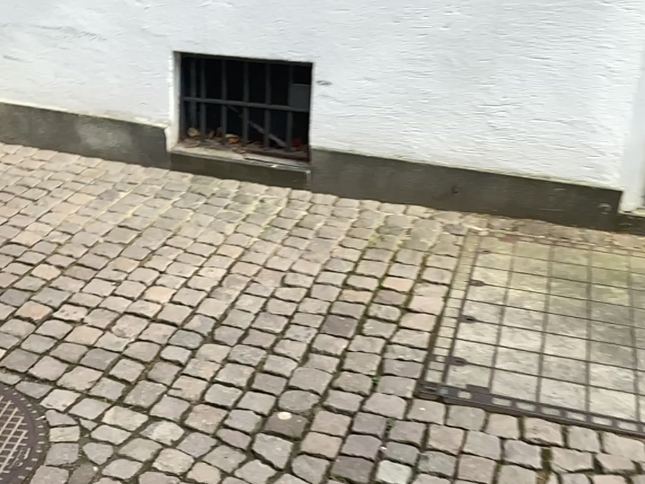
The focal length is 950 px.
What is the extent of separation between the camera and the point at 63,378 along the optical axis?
2.65 m

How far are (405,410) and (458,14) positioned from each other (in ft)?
5.41

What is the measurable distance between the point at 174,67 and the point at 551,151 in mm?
1560

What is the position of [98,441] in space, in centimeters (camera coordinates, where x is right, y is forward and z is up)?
(-58, 239, -51)

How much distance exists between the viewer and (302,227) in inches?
142

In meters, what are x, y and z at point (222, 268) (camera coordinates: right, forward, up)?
(-0.35, 3.31, -0.09)

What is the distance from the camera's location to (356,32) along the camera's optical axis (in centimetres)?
369

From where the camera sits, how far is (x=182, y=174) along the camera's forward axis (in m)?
4.00

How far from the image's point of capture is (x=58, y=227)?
3.49m

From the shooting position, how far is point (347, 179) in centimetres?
389

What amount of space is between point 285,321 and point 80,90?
169 centimetres

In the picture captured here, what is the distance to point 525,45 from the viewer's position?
3.55 metres

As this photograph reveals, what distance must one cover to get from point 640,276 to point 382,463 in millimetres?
1412

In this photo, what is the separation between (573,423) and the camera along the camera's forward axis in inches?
101

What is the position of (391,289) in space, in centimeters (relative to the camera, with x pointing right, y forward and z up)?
(23, 321, -16)

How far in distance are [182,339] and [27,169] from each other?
1.46 m

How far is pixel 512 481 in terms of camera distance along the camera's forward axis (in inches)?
92.8
